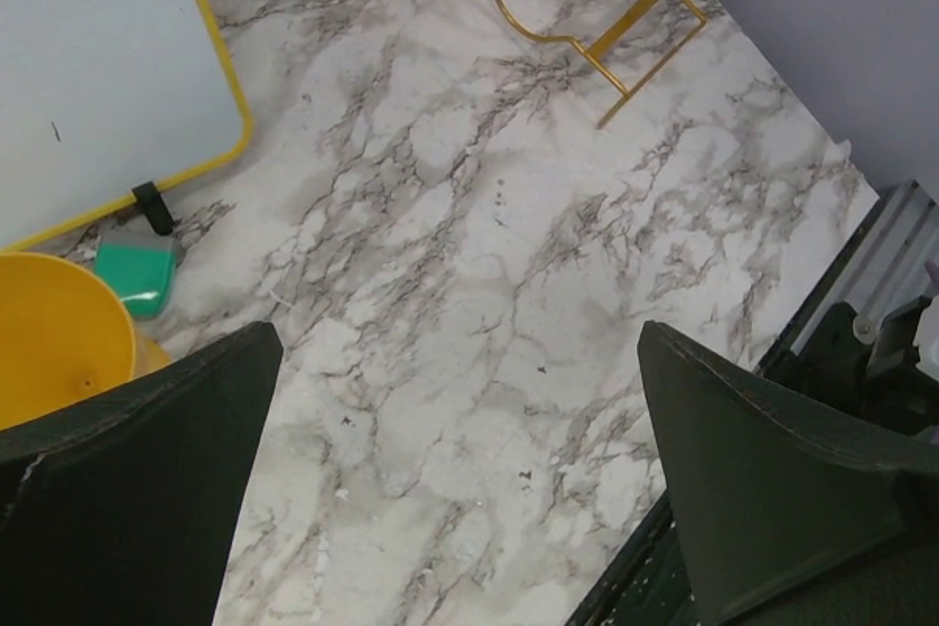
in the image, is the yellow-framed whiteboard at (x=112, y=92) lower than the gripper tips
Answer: Nope.
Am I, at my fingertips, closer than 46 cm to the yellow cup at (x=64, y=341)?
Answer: yep
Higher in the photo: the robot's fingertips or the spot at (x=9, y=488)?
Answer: In the photo, the robot's fingertips appear higher than the spot at (x=9, y=488).
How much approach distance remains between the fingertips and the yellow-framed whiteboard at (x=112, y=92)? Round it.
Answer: It's 21 cm.
